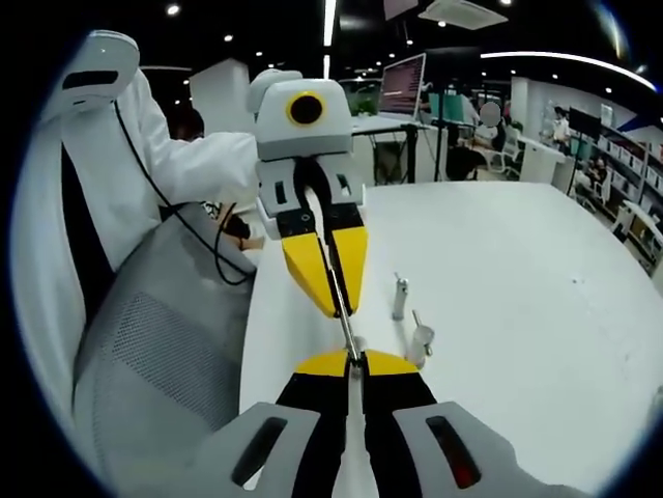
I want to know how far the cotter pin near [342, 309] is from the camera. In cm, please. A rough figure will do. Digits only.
11
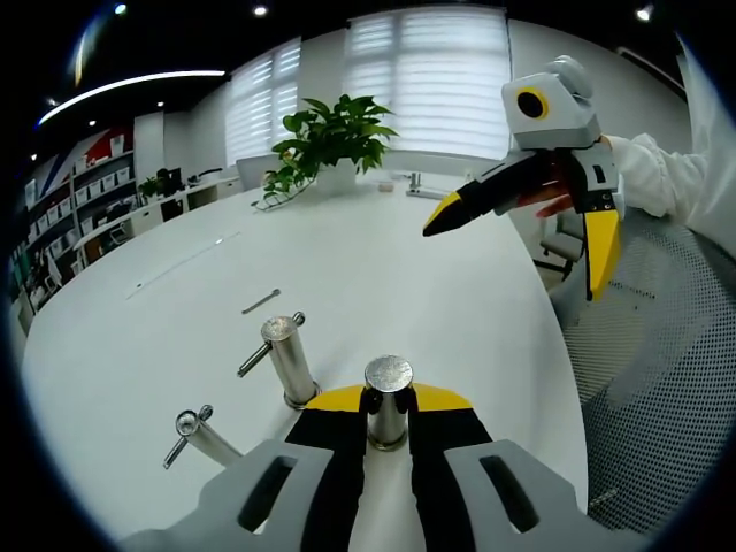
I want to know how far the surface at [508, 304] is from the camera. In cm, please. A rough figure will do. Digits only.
25
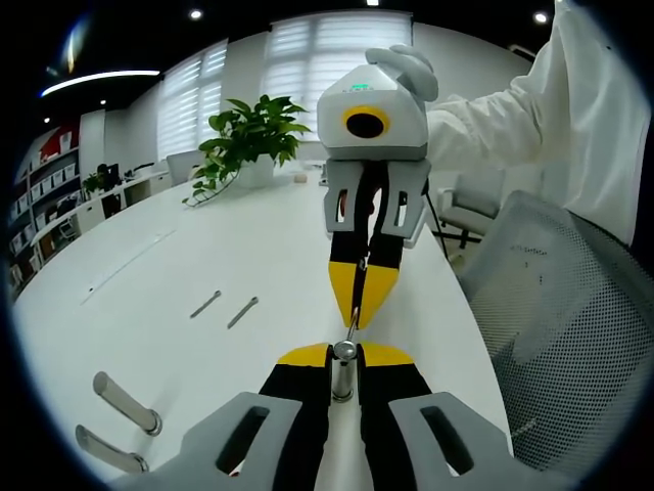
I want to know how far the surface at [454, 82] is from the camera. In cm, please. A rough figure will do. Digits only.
156
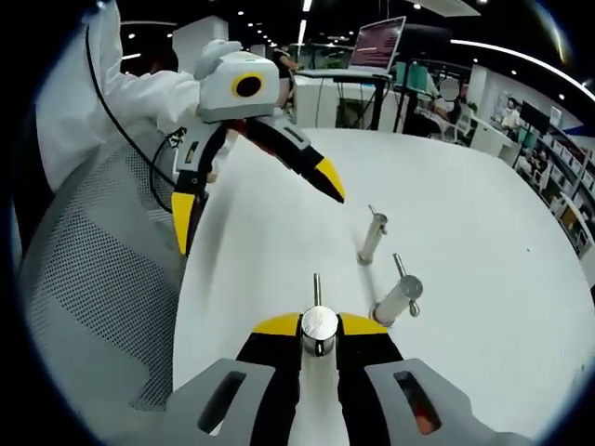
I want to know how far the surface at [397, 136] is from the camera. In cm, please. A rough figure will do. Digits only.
50
